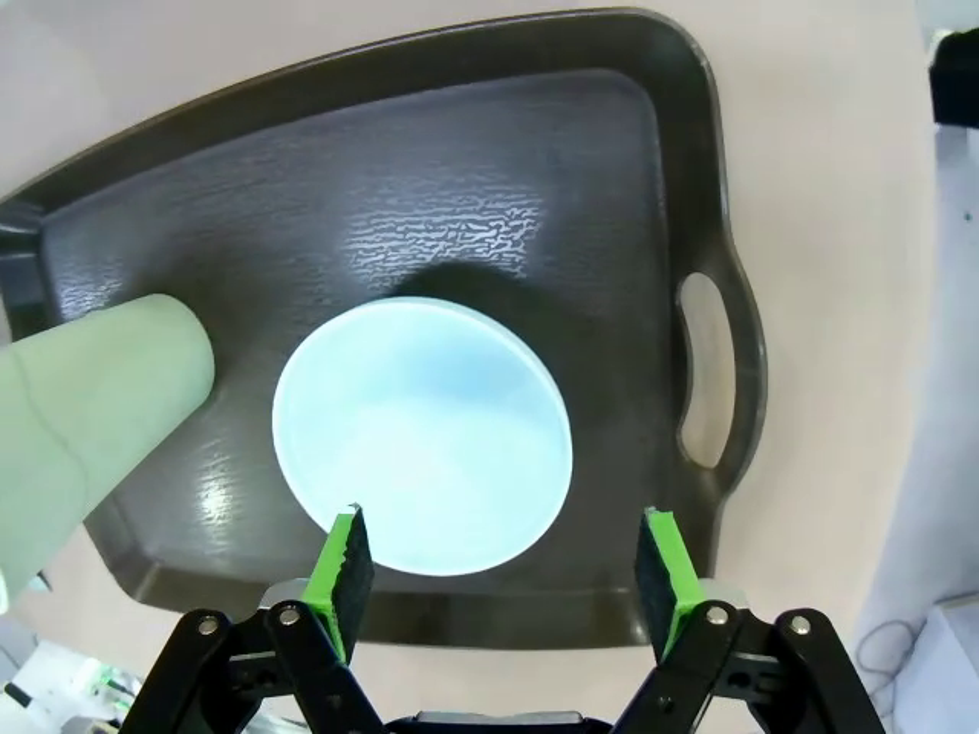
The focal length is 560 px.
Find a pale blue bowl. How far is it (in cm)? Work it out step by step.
Position in the image: (419, 436)
Endpoints: (294, 351), (556, 517)
Apparent size = √((556 - 294)² + (517 - 351)²) = 310 px
True size ≈ 11.2 cm
Distance from the camera = focal length · true size / apparent size = 560 · 11.2 / 310 = 20.2 cm
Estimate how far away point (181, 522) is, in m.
0.31
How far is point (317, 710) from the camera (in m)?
0.08
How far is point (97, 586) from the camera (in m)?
0.37
